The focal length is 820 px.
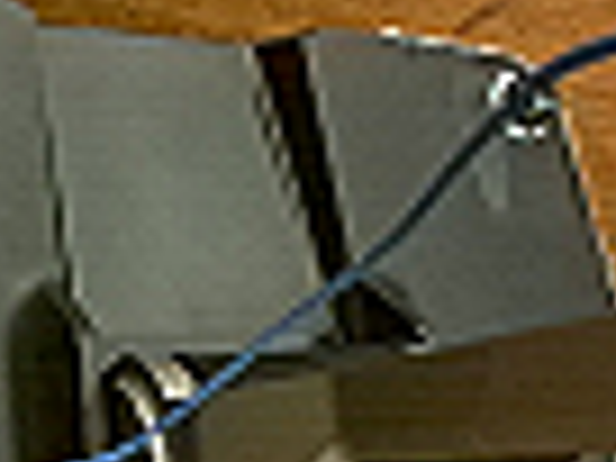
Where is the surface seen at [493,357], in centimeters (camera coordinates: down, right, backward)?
(3.8, 5.3, -25.5)

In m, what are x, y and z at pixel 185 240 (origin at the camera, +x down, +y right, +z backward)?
(0.006, -0.081, -0.543)

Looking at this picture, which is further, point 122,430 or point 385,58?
point 385,58

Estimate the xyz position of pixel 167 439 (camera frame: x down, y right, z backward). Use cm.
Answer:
(9.1, -6.1, -35.0)

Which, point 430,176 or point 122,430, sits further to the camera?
point 430,176

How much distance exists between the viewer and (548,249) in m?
0.682

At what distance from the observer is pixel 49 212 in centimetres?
45.7

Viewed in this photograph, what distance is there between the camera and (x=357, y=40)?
2.158 ft

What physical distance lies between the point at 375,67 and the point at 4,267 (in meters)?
0.338

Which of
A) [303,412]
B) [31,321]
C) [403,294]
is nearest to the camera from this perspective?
[303,412]

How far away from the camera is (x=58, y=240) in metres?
0.454

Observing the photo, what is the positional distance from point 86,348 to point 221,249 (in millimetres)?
180

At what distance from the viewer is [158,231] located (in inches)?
21.03

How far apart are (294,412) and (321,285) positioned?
264 mm

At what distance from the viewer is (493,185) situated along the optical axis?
0.672 m

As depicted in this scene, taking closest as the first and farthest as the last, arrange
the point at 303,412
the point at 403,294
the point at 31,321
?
1. the point at 303,412
2. the point at 31,321
3. the point at 403,294

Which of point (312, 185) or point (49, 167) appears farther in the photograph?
point (312, 185)

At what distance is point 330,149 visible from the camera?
0.597m

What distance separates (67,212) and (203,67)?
0.588ft

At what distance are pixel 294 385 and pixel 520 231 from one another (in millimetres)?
395

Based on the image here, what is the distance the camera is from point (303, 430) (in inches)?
12.22

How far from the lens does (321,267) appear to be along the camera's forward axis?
57.9cm

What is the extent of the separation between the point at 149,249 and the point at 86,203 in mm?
50
